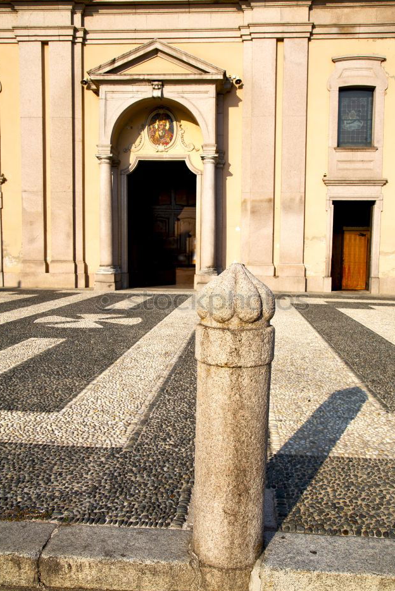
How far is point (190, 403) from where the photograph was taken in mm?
3750

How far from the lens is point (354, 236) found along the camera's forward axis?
49.6 ft

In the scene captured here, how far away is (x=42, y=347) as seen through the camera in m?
5.63

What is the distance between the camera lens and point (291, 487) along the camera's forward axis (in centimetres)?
245

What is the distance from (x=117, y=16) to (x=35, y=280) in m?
8.52

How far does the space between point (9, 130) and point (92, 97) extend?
9.34ft

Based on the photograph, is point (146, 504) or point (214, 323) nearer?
point (214, 323)

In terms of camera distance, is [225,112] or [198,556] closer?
[198,556]

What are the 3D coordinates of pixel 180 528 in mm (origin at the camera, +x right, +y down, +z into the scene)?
(-75, 1047, 2051)

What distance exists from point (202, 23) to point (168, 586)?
608 inches

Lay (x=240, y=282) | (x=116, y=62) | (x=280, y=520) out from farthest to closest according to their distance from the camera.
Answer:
(x=116, y=62)
(x=280, y=520)
(x=240, y=282)

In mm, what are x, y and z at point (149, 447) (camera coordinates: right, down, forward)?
(-308, 971, 2921)

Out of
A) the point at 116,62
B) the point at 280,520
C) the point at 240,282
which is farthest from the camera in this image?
the point at 116,62

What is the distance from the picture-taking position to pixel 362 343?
244 inches

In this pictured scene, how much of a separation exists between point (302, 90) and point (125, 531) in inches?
561

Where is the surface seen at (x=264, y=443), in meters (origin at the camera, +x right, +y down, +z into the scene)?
(0.27, 0.60, 1.84)

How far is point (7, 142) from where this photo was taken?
14.8m

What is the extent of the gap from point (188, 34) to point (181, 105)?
7.34ft

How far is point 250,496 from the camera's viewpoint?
180 centimetres

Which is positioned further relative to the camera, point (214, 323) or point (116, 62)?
point (116, 62)

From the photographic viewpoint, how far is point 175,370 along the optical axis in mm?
4705

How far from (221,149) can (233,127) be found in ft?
2.49

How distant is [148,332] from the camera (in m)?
6.81
